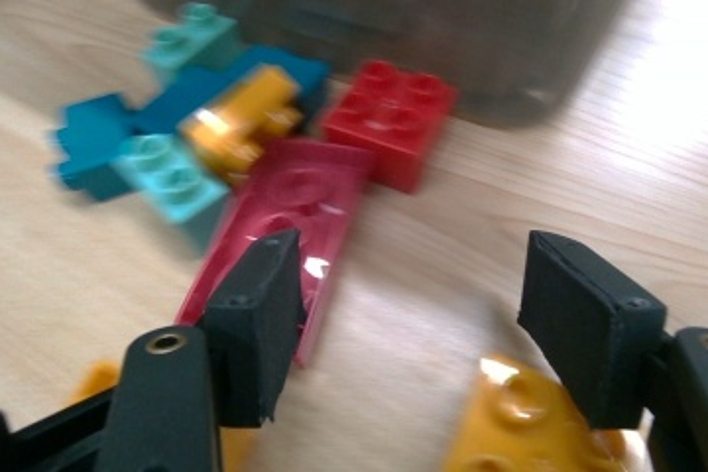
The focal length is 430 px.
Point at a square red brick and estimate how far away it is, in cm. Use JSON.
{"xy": [390, 118], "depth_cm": 12.4}
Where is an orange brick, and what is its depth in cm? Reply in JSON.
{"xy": [512, 417], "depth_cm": 9.2}
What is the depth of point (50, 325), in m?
0.116
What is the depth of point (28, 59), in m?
0.178
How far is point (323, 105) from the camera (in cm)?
15.4
